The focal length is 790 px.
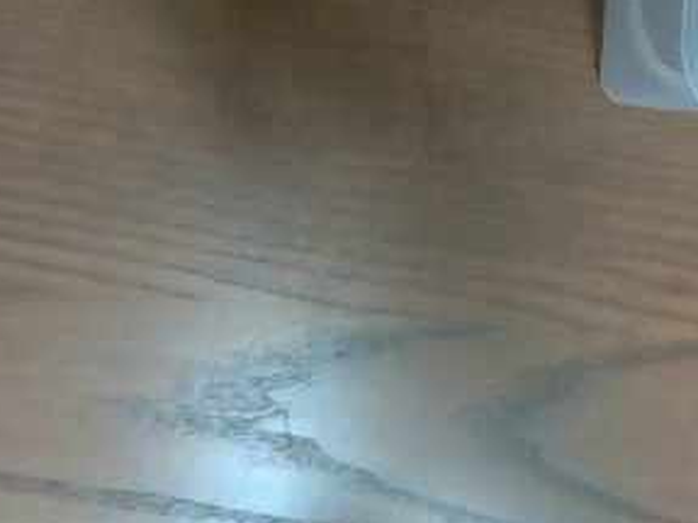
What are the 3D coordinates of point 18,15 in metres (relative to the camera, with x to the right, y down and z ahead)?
(-0.098, -0.073, 0.253)

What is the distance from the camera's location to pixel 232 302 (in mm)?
266

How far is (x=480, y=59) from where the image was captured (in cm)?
25.6

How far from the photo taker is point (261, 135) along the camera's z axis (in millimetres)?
259

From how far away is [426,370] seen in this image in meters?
0.270

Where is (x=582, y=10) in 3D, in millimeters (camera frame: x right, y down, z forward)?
(76, -81, 254)

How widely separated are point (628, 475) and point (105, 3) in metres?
0.235

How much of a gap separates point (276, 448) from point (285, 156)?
0.324 ft

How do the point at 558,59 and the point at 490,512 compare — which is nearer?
the point at 558,59

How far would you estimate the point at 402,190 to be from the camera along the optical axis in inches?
10.30

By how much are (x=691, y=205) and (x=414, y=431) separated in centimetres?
12.4

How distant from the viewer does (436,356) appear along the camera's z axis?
0.269 m

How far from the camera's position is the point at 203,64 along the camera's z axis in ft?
0.838

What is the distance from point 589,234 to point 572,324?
3.2 cm

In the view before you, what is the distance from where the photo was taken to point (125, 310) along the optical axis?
26.6cm

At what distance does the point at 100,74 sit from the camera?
256mm

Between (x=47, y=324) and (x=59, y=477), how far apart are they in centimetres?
5.3

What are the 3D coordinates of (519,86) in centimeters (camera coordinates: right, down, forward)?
(5.6, -5.7, 25.7)

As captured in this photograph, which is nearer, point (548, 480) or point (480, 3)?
point (480, 3)

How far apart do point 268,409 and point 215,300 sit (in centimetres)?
4.1
